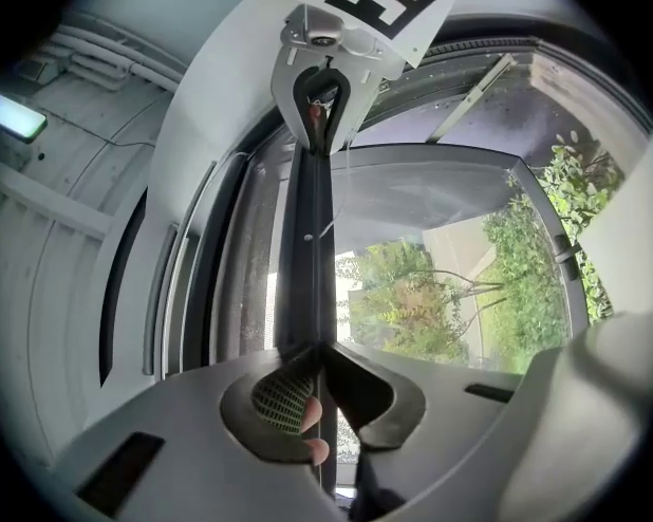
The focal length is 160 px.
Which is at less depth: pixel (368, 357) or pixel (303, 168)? pixel (368, 357)
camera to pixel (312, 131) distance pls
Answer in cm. approx. 14.4 cm
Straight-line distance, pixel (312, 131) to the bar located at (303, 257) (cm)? approx. 13.7 cm
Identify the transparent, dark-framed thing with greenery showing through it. A window
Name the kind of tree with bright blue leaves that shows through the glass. The leaves seen through the glass are green, not blue.
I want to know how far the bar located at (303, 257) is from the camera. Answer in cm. approx. 12.9 cm
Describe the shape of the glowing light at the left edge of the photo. It looks like a slanted rectangle with rounded corners.
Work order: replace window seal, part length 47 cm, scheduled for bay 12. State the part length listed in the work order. 47 cm
